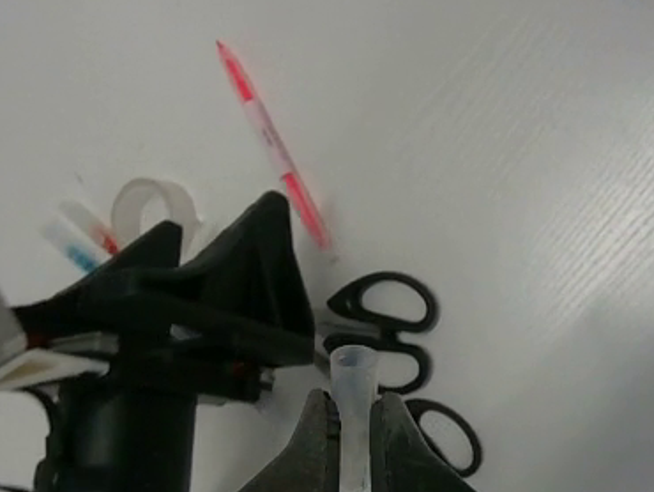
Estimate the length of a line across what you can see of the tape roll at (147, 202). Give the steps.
Real size ≈ 5.5 cm
Edges: (114, 206), (202, 224)
Size in pixels = √((202 - 114)² + (224 - 206)²) = 90 px
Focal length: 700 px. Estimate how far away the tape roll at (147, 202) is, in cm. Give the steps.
Distance from the camera = focal length × real size / size in pixels = 700 × 5.5 / 90 = 42.8 cm
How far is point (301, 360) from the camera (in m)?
0.302
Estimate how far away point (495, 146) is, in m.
0.338
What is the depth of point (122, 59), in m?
0.434
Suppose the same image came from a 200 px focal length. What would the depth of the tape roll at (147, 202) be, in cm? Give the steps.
Distance from the camera = focal length × real size / size in pixels = 200 × 5.5 / 90 = 12.2 cm
